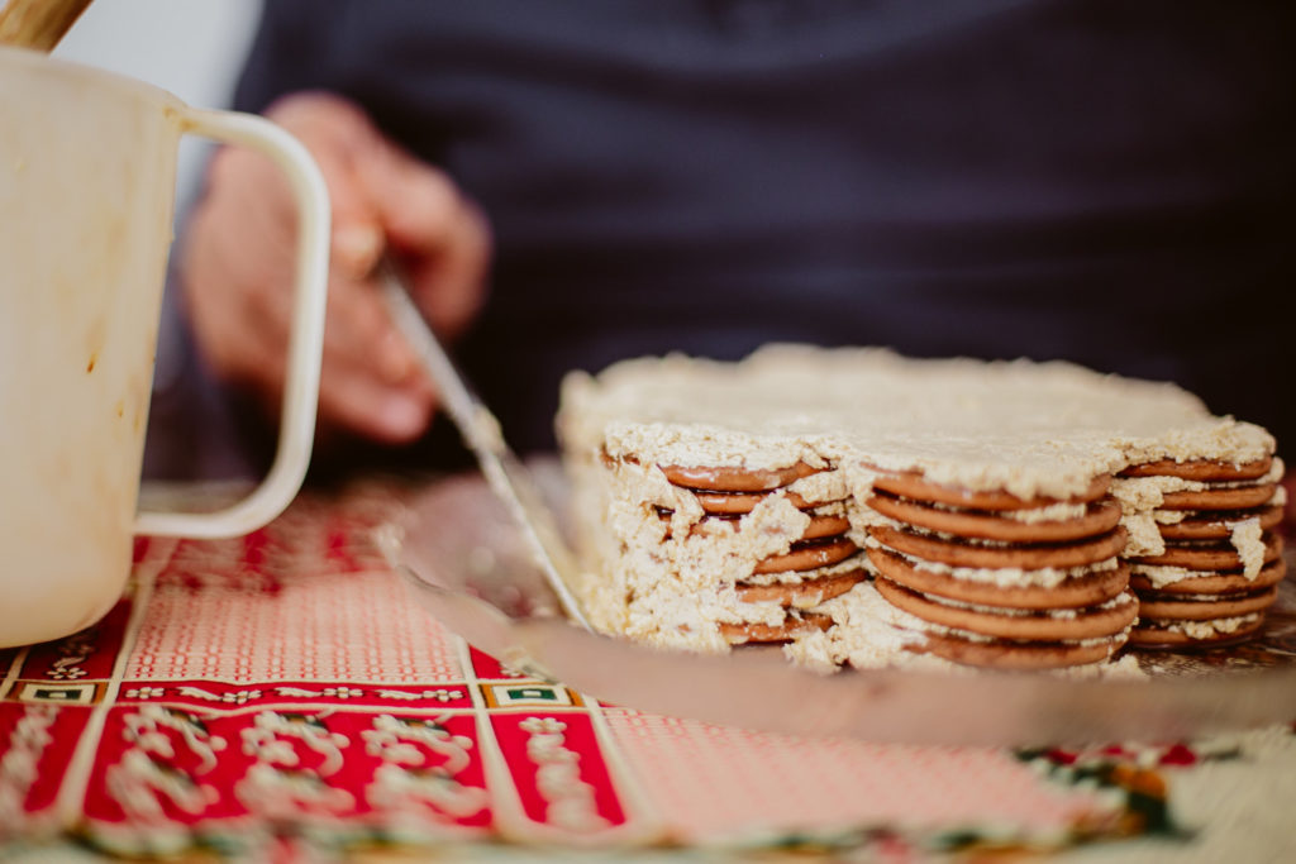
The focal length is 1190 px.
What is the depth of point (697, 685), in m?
0.26
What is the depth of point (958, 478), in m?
0.28
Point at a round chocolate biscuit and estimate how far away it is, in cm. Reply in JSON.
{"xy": [1011, 623], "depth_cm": 27.6}
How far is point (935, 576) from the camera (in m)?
0.28
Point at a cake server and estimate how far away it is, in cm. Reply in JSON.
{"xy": [487, 444], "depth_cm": 37.8}
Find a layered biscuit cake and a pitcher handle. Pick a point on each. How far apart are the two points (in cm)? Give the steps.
Layered biscuit cake: at (916, 506), depth ≈ 28.5 cm
Pitcher handle: at (299, 337), depth ≈ 30.5 cm
Offset in the image plane ≈ 15.9 cm
Depth offset = 30.5 - 28.5 = 2.0 cm
Straight-line distance = sqrt(offset in the image plane^2 + depth offset^2) = sqrt(15.9^2 + 2.0^2) = 16.0 cm
